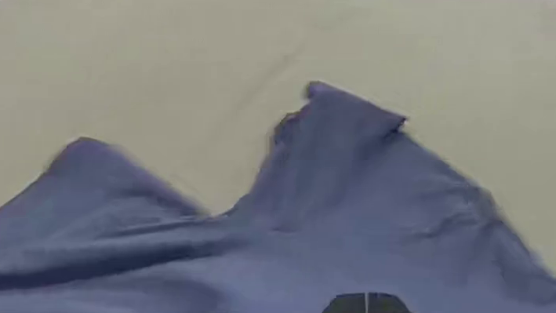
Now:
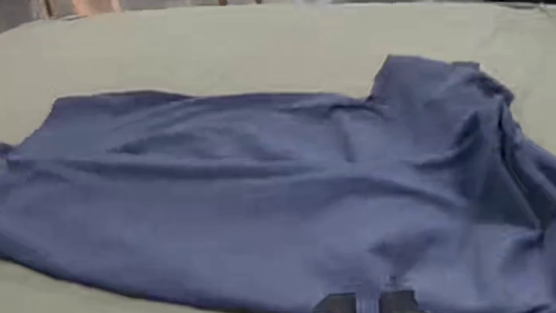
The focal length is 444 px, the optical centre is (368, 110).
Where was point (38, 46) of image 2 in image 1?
[49, 11]
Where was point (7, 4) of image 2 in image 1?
out of view
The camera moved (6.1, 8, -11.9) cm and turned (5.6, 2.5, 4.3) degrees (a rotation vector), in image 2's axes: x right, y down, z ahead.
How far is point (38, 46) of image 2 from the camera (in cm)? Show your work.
Same point in image 1: (49, 11)
Lens distortion: too large to triangulate
Depth by eye ≈ 93.1 cm
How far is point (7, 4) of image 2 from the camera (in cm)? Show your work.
Same point in image 1: out of view, so can't triangulate
Depth by eye ≈ 218.2 cm
